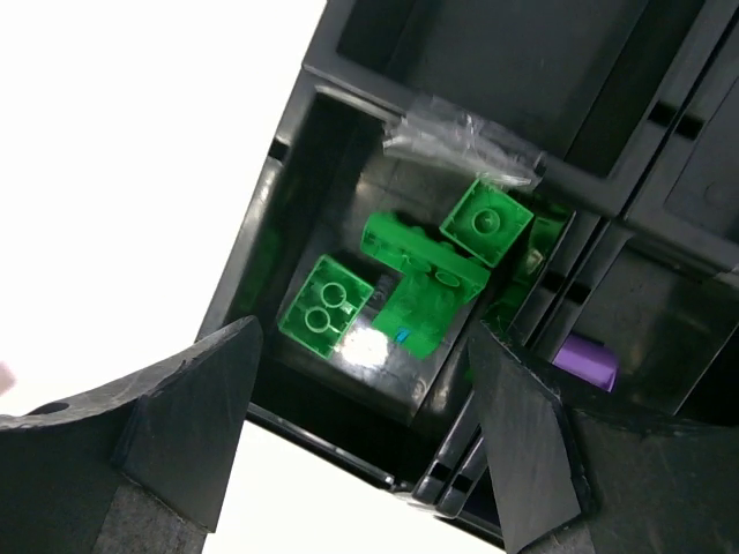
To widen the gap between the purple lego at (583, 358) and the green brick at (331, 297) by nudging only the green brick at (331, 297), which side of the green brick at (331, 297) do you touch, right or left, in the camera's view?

right

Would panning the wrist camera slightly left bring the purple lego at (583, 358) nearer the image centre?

no

